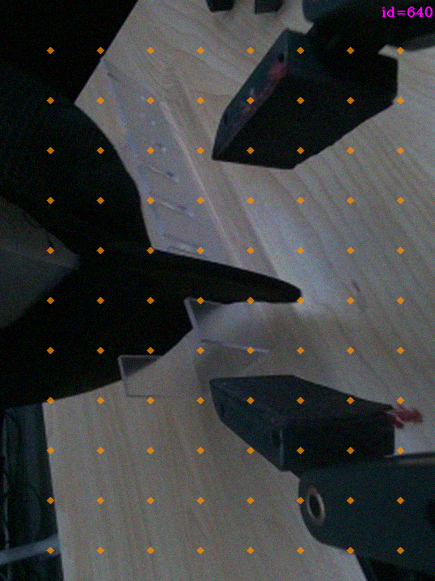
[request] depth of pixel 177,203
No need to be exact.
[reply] 11in.
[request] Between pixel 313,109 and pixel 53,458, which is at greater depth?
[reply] Pixel 53,458.
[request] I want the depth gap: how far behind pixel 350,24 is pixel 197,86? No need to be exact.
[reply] 12in.
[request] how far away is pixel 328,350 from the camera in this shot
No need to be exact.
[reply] 9in.
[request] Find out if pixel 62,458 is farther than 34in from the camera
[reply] No.
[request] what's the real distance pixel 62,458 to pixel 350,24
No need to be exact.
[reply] 16in.
